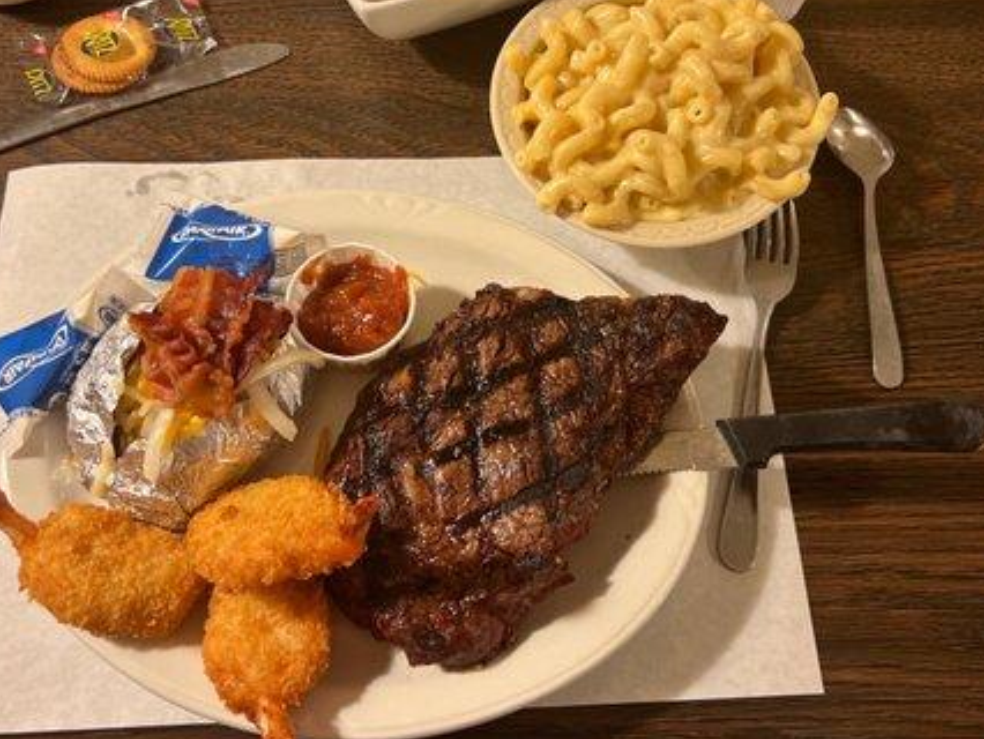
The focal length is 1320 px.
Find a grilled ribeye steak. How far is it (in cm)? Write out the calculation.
Pixel: (500, 456)
Opposite edges: (366, 626), (643, 299)
Span in the image = √((643 - 366)² + (626 - 299)²) = 429 px
Real span ≈ 19.3 cm
Distance = focal length · real span / span in the image = 1320 · 19.3 / 429 = 59.4 cm
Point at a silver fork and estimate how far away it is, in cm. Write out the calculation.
Pixel: (768, 294)
Opposite edges: (735, 571), (781, 206)
Span in the image = √((781 - 735)² + (571 - 206)²) = 368 px
Real span ≈ 18.8 cm
Distance = focal length · real span / span in the image = 1320 · 18.8 / 368 = 67.4 cm
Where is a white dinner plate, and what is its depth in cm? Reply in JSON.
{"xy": [363, 663], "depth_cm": 58.7}
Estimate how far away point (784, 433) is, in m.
0.59
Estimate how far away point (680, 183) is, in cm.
64.8
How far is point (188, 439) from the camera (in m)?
0.58
